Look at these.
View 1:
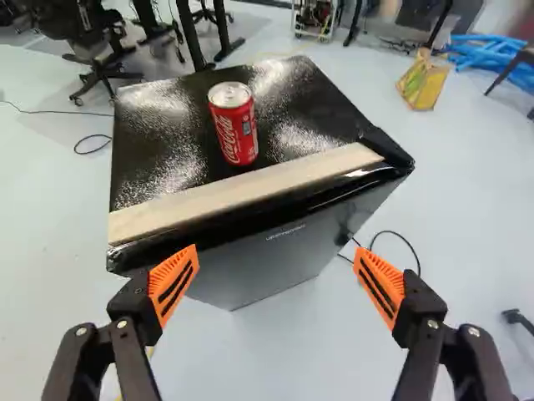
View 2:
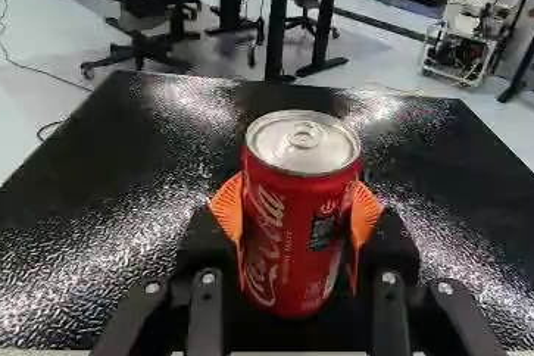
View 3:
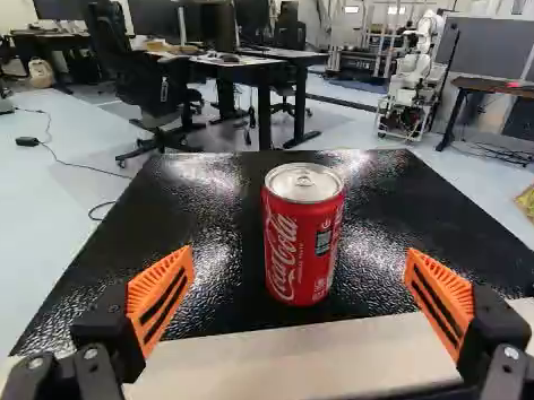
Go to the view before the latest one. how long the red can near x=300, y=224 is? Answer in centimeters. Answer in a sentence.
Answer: The estimate for the length of the red can near x=300, y=224 is 11 centimeters.
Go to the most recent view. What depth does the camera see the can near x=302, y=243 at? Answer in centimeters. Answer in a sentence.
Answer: The distance from the camera to the can near x=302, y=243 is 18 centimeters.
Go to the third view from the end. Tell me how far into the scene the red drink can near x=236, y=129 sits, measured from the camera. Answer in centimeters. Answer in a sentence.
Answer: The distance between the lens and the red drink can near x=236, y=129 is 27 centimeters.
